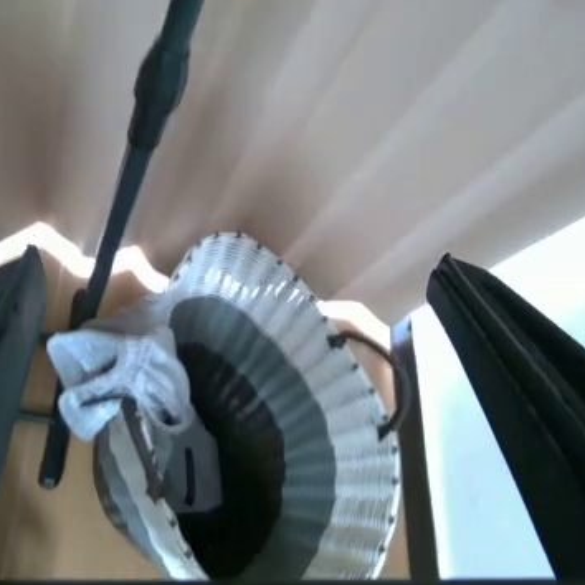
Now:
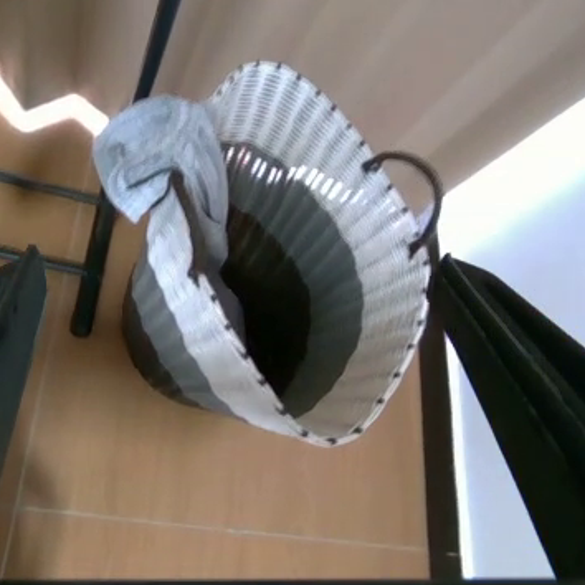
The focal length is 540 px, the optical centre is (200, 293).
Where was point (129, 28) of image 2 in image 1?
[93, 178]
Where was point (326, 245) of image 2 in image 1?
[297, 398]
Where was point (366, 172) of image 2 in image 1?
[331, 345]
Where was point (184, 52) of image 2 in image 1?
[149, 194]
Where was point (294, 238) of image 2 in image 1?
[266, 383]
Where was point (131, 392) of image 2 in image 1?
[103, 542]
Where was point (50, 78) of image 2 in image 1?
[14, 214]
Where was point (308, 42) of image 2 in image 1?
[273, 182]
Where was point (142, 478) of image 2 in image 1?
out of view
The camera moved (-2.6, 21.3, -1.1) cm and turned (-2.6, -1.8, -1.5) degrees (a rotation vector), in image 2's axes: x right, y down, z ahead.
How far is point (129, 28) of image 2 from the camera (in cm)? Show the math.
Match in image 1: (93, 178)
Lens distortion: small
With the camera's turn undone = (93, 178) rotated by (2.6, 1.8, 1.5) degrees = (113, 150)
Disparity in y = 150 - 28 = 122 px
Pixels from centre = 150 - 293 = -143 px
Depth = (focal length × move down - pixels from centre × move ahead) / disparity = (540 × 21.3 - (-143) × (-1.1)) / 122 = (11502 - 157.3) / 122 = 11344.7 / 122 = 93.0 cm
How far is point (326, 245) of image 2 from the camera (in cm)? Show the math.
Match in image 1: (297, 398)
Lens distortion: small
With the camera's turn undone = (297, 398) rotated by (2.6, 1.8, 1.5) degrees = (311, 376)
Disparity in y = 376 - 245 = 131 px
Pixels from centre = 376 - 293 = 83 px
Depth = (focal length × move down - pixels from centre × move ahead) / disparity = (540 × 21.3 - 83 × (-1.1)) / 131 = (11502 - (-91.3)) / 131 = 11593.3 / 131 = 88.5 cm
